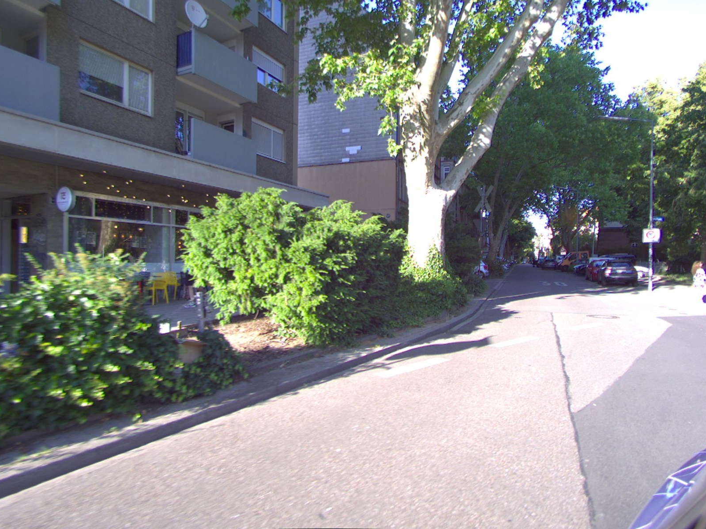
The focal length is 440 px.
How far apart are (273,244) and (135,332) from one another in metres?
3.19

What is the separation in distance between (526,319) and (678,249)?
26.2 m

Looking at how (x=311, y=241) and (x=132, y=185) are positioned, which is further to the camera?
(x=132, y=185)

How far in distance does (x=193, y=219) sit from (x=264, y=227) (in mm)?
1817

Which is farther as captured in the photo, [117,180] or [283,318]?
[117,180]

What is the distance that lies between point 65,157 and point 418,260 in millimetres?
8994

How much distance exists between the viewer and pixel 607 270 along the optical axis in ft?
84.6

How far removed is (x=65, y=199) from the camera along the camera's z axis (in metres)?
10.1

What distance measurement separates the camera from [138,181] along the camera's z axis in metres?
12.4

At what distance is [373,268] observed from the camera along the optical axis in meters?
7.78

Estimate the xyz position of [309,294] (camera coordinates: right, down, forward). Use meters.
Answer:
(-0.63, 0.41, 6.21)

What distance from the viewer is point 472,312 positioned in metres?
11.8

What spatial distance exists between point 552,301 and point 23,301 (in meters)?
15.1

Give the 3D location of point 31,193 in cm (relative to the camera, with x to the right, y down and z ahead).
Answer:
(-796, -169, 1043)

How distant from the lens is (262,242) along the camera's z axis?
617cm

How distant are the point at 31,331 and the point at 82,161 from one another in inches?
321

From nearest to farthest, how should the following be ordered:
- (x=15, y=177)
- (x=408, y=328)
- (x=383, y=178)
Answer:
(x=408, y=328)
(x=15, y=177)
(x=383, y=178)

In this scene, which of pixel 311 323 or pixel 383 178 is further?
pixel 383 178

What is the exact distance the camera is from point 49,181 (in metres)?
10.3

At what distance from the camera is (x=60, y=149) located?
914 cm

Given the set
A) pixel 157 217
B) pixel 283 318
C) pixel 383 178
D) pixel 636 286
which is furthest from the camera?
pixel 383 178

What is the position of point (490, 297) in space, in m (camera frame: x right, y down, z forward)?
(5.10, 1.19, 16.60)

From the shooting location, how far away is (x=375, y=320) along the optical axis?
8.28 m
